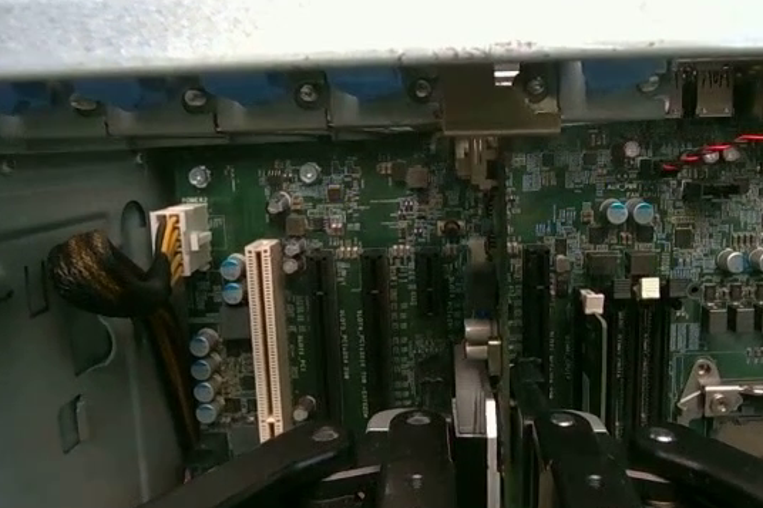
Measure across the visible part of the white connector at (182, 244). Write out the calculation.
Physical size ≈ 2.5 cm
Endpoints: (176, 205), (188, 275)
Apparent size = √((188 - 176)² + (275 - 205)²) = 71 px
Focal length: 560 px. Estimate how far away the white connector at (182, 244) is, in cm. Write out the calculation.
Depth = focal length × physical size / apparent size = 560 × 2.5 / 71 = 19.7 cm
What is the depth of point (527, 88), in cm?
9.8
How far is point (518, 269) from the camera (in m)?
0.216
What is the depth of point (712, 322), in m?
0.214
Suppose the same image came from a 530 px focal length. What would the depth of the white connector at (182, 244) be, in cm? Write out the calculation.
Depth = focal length × physical size / apparent size = 530 × 2.5 / 71 = 18.7 cm
